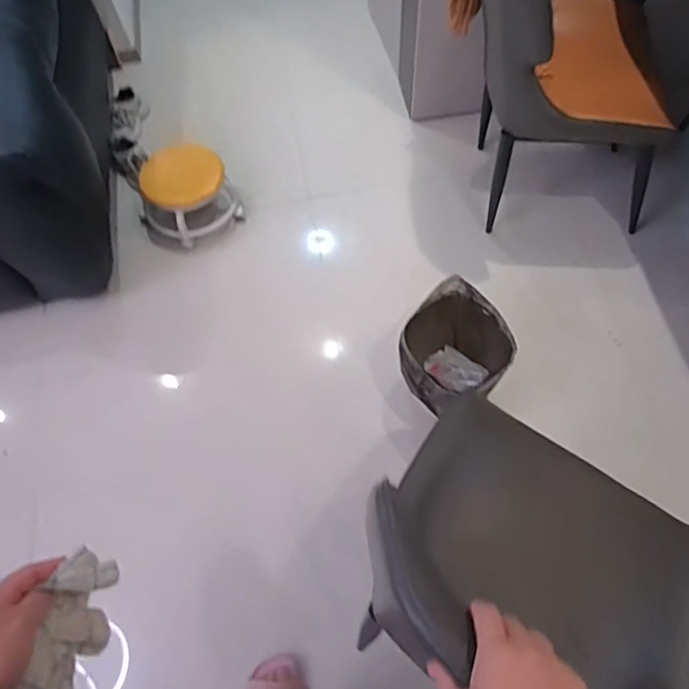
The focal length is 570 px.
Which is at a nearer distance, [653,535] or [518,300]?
[653,535]

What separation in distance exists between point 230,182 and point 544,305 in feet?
3.424

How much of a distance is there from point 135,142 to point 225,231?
44.2 centimetres

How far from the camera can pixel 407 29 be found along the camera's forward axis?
5.768 feet

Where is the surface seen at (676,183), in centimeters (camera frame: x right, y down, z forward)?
(115.0, -55.9, 187.2)

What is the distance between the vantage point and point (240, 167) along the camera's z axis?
1.834 m

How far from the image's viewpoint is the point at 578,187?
1.770 metres

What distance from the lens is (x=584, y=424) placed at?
1.605 m

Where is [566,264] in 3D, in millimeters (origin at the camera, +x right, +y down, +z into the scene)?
(719, -260, 1783)

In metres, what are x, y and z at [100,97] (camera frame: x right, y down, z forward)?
(-0.757, -0.775, 1.816)

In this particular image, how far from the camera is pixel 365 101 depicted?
2.020 metres

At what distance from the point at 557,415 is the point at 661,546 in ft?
2.553

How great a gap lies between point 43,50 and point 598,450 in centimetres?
171.9

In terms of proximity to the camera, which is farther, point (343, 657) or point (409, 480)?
point (343, 657)

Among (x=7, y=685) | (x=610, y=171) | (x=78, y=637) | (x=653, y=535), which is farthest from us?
(x=610, y=171)

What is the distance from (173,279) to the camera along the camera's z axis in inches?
68.62

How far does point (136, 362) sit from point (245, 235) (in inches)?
20.06

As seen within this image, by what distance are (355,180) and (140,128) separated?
2.405ft

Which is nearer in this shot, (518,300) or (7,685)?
(7,685)

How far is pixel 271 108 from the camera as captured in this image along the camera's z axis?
1976mm

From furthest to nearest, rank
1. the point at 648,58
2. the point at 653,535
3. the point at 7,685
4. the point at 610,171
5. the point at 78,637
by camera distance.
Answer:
the point at 610,171 → the point at 648,58 → the point at 653,535 → the point at 78,637 → the point at 7,685

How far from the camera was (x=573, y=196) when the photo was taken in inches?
70.10

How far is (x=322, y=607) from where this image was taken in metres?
1.392
